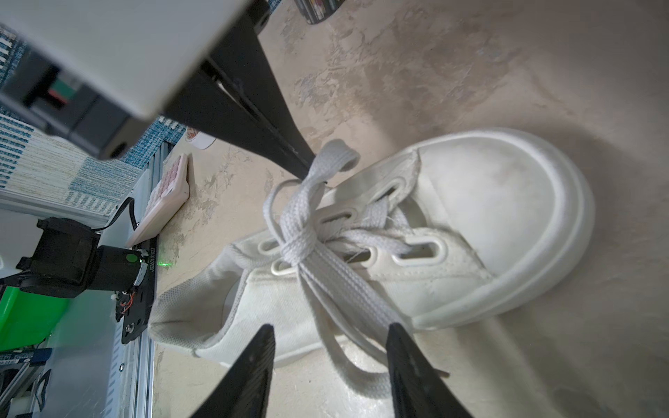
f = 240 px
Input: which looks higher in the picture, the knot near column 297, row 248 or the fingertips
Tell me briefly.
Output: The knot near column 297, row 248 is higher in the picture.
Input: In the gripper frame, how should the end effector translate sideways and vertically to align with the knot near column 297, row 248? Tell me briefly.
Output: It's 1.5 centimeters to the left and 2.1 centimeters up.
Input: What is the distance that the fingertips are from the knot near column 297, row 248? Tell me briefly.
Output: It measures 3.9 centimeters.
